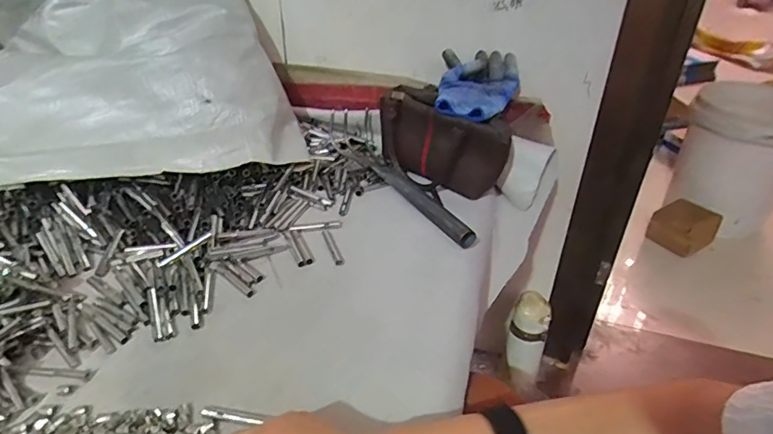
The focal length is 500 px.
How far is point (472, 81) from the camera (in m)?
0.68
